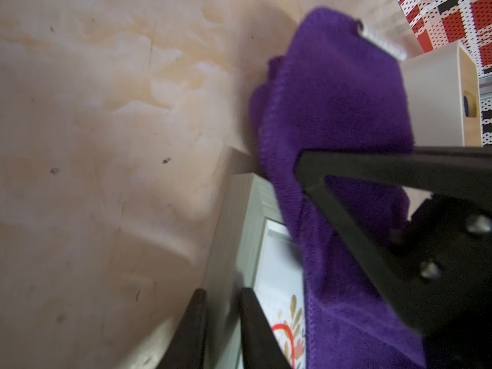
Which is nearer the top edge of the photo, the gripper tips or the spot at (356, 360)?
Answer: the gripper tips
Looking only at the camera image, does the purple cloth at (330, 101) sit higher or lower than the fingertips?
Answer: higher
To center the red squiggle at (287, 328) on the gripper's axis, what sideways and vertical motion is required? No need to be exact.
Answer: right 4 centimeters; down 5 centimeters
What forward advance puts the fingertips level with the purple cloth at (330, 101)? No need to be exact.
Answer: 4 centimeters
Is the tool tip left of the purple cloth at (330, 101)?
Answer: yes
